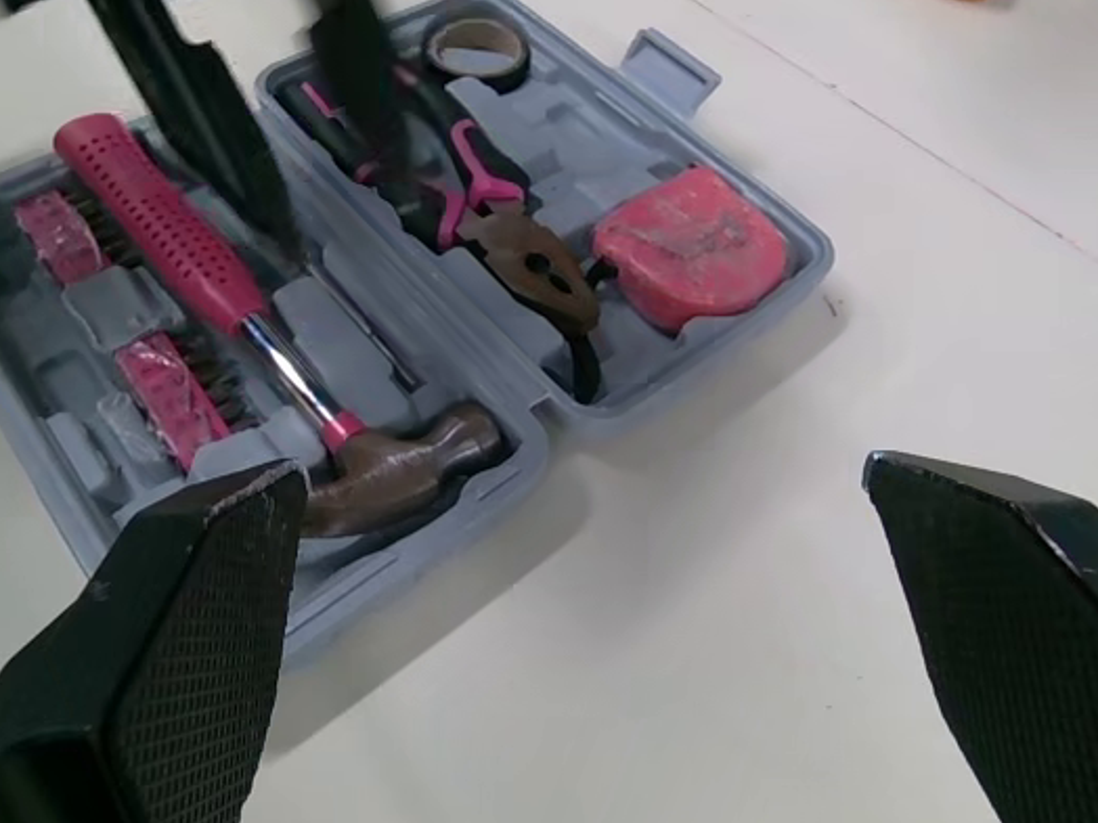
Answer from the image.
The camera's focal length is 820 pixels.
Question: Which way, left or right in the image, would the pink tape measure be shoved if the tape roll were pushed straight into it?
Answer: right

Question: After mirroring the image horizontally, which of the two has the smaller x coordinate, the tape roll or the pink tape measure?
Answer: the pink tape measure

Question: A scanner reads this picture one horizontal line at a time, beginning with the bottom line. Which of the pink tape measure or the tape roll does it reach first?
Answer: the pink tape measure

